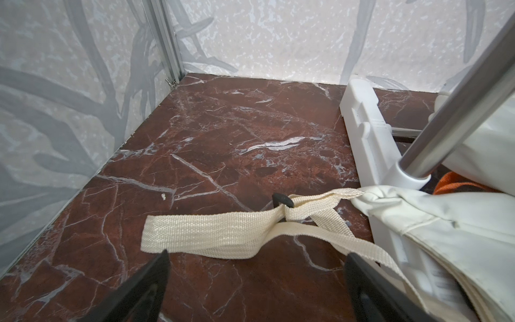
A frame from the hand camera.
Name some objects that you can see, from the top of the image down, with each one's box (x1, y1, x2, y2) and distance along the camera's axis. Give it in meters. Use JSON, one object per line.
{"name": "metal pole", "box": [142, 0, 186, 86], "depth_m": 0.341}
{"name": "white plastic base", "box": [340, 79, 477, 321], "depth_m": 0.190}
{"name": "orange strap", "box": [433, 171, 500, 195], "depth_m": 0.152}
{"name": "beige webbing strap", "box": [141, 188, 428, 312], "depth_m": 0.167}

